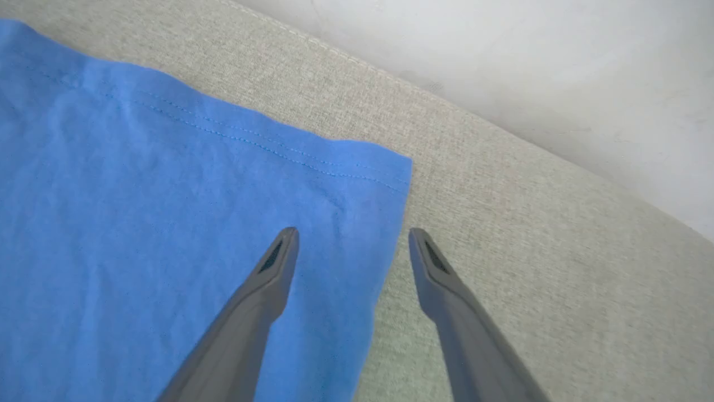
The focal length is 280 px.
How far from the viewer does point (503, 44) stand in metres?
0.228

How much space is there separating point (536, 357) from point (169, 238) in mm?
194

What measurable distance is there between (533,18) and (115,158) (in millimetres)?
277

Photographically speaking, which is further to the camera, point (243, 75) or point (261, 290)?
point (243, 75)

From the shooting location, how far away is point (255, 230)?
0.129 m

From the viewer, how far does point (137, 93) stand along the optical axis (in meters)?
0.133

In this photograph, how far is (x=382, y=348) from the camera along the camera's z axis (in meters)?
0.130

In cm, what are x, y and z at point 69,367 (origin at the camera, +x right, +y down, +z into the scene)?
(-11.3, 6.6, 10.1)

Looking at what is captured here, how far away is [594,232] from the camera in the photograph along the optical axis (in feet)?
0.582

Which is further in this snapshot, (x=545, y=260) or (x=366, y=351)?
(x=545, y=260)

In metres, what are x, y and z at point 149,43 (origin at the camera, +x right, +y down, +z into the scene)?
(-0.111, -0.084, 0.142)

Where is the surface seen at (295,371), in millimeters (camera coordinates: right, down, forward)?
(-27, 74, 120)

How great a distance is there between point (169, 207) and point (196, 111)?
0.050 metres

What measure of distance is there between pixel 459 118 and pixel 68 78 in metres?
0.213

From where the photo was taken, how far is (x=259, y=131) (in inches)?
5.61

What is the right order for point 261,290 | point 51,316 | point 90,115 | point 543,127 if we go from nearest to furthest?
point 261,290, point 51,316, point 90,115, point 543,127

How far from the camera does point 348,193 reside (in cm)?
14.5

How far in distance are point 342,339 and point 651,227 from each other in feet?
0.776

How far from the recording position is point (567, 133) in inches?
11.77

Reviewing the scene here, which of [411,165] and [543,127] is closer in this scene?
[411,165]

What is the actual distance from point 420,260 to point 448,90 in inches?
10.59

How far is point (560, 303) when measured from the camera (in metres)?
0.158

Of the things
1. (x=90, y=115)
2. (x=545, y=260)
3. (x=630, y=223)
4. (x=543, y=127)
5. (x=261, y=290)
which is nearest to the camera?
(x=261, y=290)
